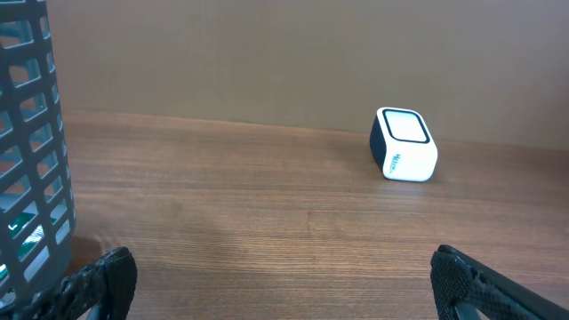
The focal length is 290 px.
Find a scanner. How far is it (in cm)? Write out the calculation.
Location: (404, 145)
Endpoints: (370, 144), (435, 144)
Apparent span = 435 - 370 = 65 px
Physical span ~ 10.9 cm
Depth = focal length * physical span / apparent span = 290 * 10.9 / 65 = 48.6 cm
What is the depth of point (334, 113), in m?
0.630
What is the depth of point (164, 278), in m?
0.280
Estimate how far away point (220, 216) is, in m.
0.365
